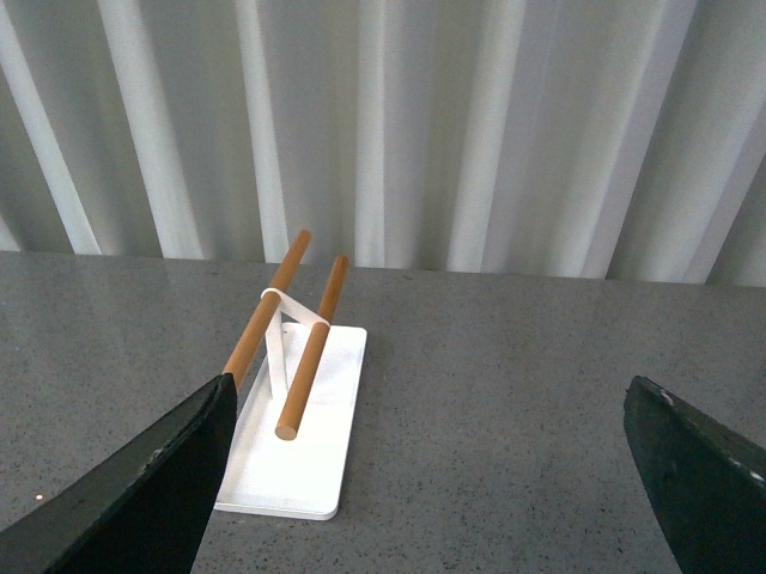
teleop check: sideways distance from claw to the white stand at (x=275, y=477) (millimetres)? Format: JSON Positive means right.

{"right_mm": -98}

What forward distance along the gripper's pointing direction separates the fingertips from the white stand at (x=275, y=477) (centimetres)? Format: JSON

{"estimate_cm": 19.1}

